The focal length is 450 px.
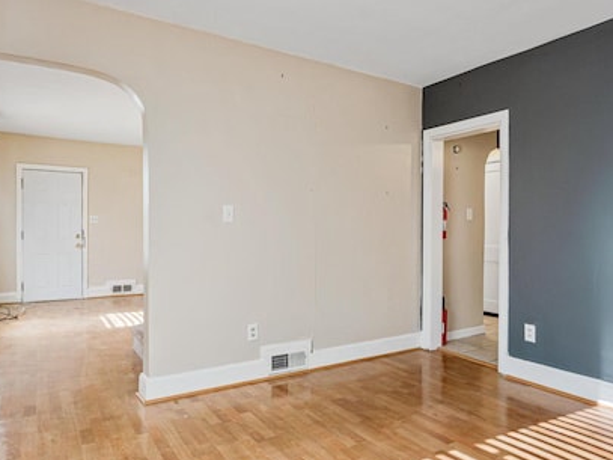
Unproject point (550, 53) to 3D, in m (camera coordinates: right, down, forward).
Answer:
(1.81, -1.30, 3.17)

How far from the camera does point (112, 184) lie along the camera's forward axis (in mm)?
7788

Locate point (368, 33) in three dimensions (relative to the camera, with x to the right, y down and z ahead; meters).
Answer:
(0.46, -1.42, 3.21)

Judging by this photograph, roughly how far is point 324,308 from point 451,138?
2.02 meters

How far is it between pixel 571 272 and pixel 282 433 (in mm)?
2235

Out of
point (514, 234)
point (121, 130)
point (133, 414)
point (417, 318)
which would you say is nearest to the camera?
point (133, 414)

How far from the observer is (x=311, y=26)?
3118 mm

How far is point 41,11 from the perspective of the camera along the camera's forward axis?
109 inches

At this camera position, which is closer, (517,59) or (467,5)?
(467,5)

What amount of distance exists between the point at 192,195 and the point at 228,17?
1224 mm

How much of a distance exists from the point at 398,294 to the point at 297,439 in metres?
2.02

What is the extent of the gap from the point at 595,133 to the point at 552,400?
6.06 ft

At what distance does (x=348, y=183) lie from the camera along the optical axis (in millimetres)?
3971

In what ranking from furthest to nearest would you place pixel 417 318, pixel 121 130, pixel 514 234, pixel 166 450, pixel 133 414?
pixel 121 130 > pixel 417 318 > pixel 514 234 > pixel 133 414 > pixel 166 450

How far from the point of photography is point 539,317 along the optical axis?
3248 mm

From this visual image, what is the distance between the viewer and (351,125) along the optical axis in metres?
3.98

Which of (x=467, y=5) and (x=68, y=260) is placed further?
(x=68, y=260)

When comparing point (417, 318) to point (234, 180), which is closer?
point (234, 180)

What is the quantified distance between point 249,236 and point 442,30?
205cm

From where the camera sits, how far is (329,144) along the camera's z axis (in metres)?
3.86

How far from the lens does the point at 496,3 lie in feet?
8.82

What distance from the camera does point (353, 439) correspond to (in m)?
2.50

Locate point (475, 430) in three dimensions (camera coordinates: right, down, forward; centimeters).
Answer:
(99, 116, 256)
